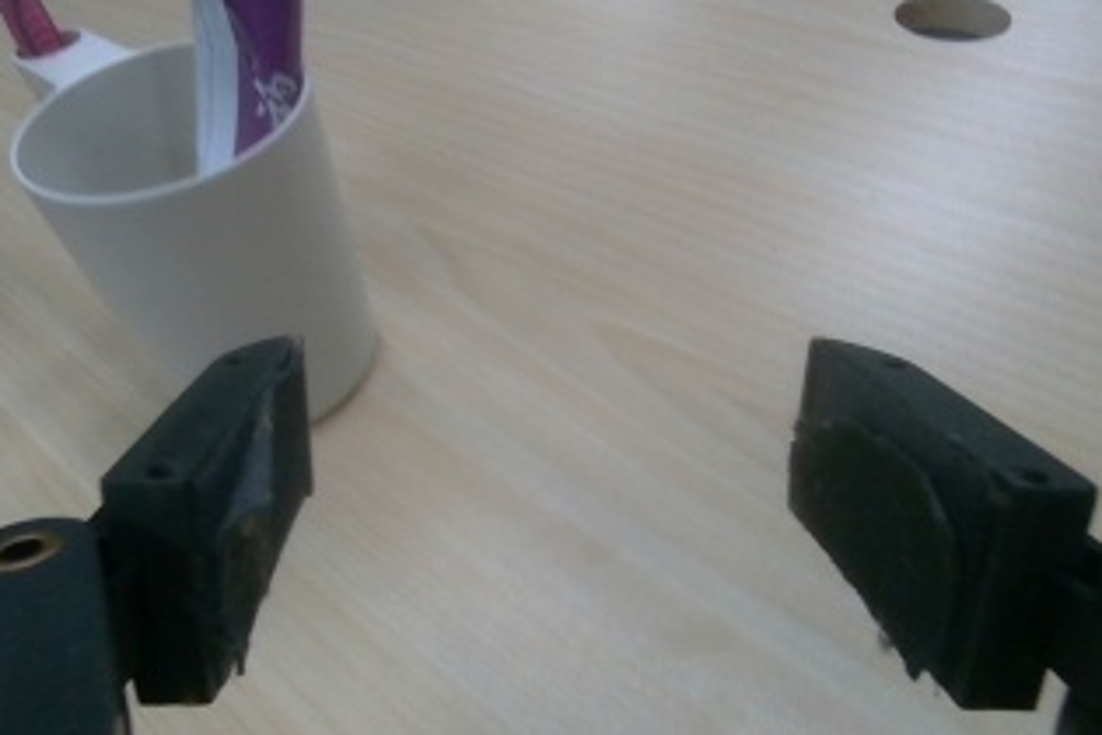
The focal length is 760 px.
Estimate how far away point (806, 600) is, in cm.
18.6
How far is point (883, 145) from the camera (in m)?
0.301
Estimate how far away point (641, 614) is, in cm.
18.9
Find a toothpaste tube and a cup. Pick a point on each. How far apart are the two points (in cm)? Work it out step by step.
Toothpaste tube: at (239, 26), depth ≈ 18.5 cm
Cup: at (211, 253), depth ≈ 18.2 cm
Offset in the image plane ≈ 5.6 cm
Depth offset = 18.5 - 18.2 = 0.3 cm
Total distance = sqrt(offset in the image plane^2 + depth offset^2) = sqrt(5.6^2 + 0.3^2) = 5.6 cm
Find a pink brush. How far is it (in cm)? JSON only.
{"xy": [43, 40], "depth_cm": 21.9}
